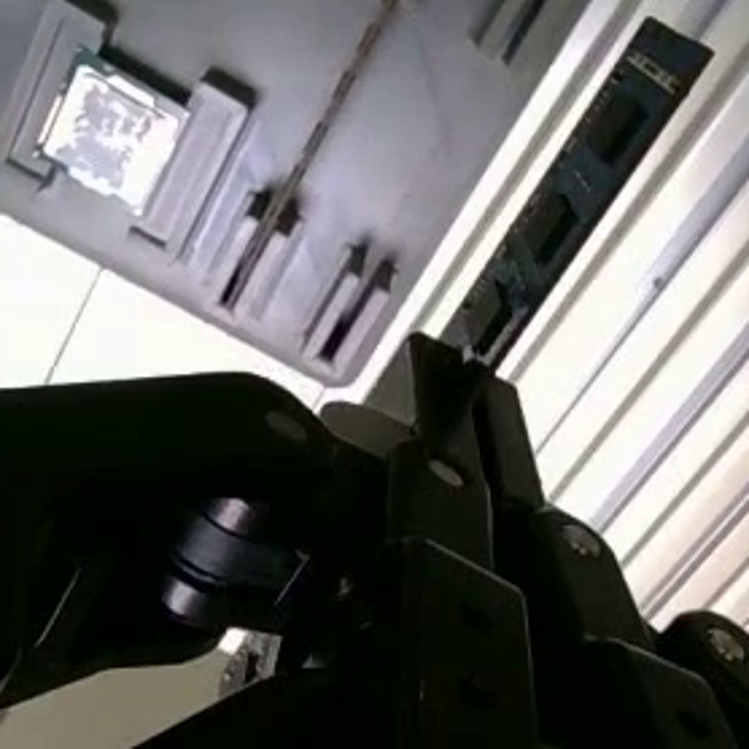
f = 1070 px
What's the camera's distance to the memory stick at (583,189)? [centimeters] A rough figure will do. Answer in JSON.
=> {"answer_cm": 15}
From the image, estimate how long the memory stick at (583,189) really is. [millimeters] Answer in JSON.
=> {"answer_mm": 51}
